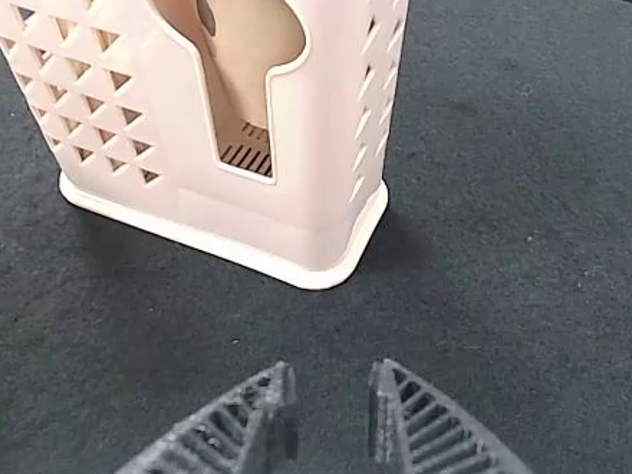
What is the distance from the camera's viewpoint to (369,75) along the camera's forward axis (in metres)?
0.216

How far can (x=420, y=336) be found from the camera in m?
0.254

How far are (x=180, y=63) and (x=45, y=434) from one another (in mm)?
133

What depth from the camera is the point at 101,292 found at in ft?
0.857

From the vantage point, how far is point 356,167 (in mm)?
244

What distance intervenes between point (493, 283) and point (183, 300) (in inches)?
5.02

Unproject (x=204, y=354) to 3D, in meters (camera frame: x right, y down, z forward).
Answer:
(-0.042, 0.044, 0.244)

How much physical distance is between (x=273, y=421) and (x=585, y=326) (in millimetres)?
181

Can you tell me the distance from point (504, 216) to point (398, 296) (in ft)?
0.225

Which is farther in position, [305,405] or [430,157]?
[430,157]

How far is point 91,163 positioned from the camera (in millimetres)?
273

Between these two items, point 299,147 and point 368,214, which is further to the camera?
point 368,214

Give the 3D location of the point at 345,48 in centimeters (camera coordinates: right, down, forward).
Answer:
(0.9, -5.4, 19.1)

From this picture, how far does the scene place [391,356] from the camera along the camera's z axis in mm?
250

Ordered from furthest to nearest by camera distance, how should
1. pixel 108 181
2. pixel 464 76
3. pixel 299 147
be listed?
pixel 464 76 → pixel 108 181 → pixel 299 147

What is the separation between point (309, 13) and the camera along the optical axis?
0.179 meters

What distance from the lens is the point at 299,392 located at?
0.240m

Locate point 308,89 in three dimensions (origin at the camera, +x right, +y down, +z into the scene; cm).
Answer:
(-0.2, -4.4, 19.9)

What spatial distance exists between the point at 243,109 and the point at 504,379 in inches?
5.46

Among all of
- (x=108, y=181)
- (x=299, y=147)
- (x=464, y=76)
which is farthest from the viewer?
(x=464, y=76)

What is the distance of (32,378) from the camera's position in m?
0.238

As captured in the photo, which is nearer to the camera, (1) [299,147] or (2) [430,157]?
(1) [299,147]

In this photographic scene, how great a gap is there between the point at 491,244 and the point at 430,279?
0.035 m
